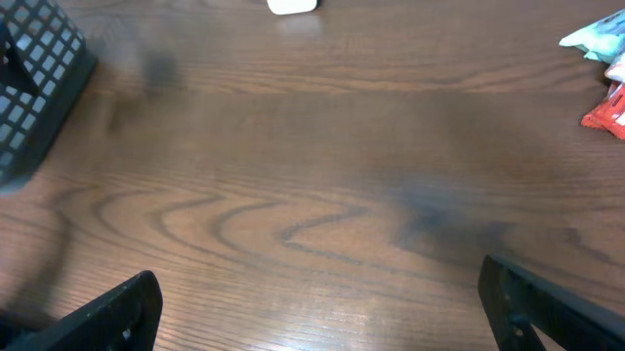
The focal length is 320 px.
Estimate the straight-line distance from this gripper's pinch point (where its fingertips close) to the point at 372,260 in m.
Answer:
0.279

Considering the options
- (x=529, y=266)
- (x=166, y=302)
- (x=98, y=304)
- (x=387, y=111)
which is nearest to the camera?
(x=98, y=304)

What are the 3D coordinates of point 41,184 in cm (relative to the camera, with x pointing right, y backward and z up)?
(-44.9, -52.5, -1.8)

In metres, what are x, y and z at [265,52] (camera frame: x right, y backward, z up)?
(-0.077, -0.546, 0.211)

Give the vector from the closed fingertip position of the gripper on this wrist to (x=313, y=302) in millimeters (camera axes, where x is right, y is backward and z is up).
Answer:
(5, -257, -108)

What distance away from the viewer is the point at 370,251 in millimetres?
362

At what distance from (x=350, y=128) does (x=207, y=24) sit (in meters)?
0.386

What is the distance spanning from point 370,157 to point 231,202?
0.195 metres

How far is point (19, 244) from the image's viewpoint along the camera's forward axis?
0.480m

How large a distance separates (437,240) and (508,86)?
23.5 centimetres

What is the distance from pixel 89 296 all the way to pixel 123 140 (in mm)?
247

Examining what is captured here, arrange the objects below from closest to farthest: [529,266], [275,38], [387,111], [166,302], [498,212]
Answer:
[529,266], [498,212], [166,302], [387,111], [275,38]

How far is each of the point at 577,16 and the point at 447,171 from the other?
30.7cm

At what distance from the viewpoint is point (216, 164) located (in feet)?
1.524

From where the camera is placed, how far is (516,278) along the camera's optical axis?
77 mm

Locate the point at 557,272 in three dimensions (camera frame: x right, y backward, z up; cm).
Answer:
(24.7, -31.2, -9.8)

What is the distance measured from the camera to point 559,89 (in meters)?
0.398

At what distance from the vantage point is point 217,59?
56.6cm

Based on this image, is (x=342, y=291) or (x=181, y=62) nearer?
(x=342, y=291)

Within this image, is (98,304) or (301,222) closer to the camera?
(98,304)

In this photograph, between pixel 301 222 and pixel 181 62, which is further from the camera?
pixel 181 62

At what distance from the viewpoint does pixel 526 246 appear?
32.8 centimetres

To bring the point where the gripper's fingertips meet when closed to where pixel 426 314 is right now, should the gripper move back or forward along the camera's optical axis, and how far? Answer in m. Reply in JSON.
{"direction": "forward", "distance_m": 0.227}

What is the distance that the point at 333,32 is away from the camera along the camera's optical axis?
20.92 inches

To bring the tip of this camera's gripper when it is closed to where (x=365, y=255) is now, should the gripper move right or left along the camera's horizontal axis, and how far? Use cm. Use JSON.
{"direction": "right", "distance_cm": 6.4}

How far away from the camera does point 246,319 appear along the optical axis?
0.359 m

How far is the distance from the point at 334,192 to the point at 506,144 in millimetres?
216
